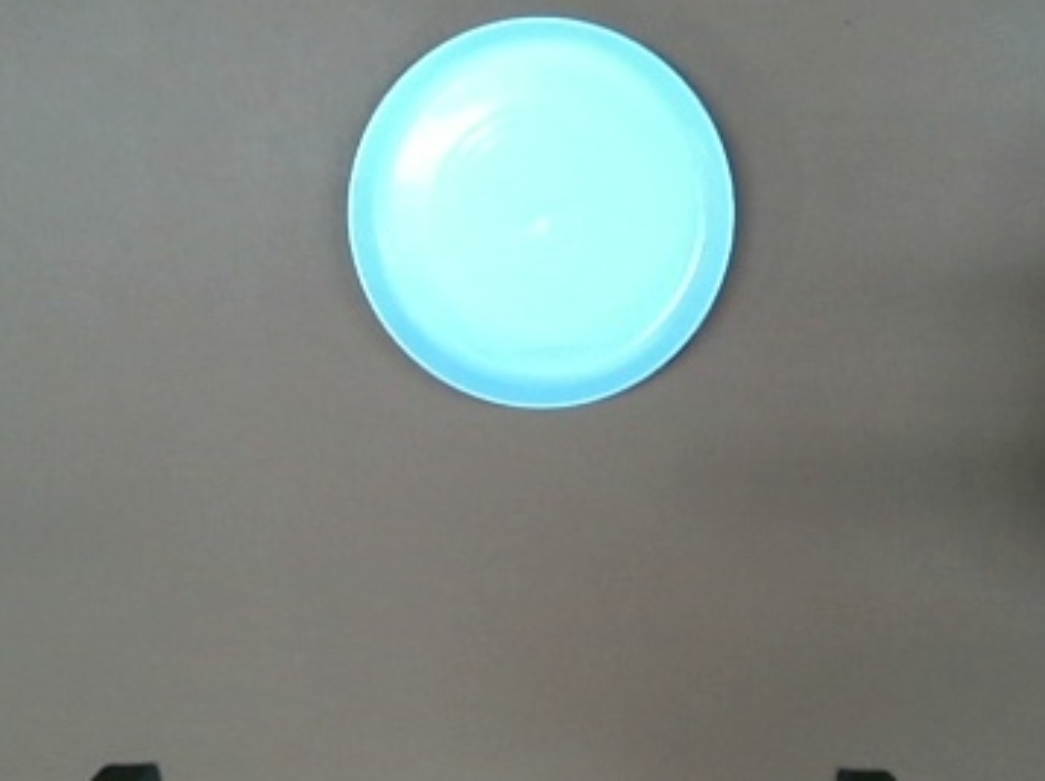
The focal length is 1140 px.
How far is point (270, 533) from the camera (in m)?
0.601
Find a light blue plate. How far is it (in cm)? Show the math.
Location: (542, 188)
Edge pixels: (541, 19), (541, 408)
Size in pixels = 408 − 19 = 389 px
True size ≈ 18.7 cm
Distance from the camera = focal length × true size / size in pixels = 1140 × 18.7 / 389 = 54.8 cm
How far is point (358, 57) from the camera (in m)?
0.552
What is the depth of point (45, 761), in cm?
63.3
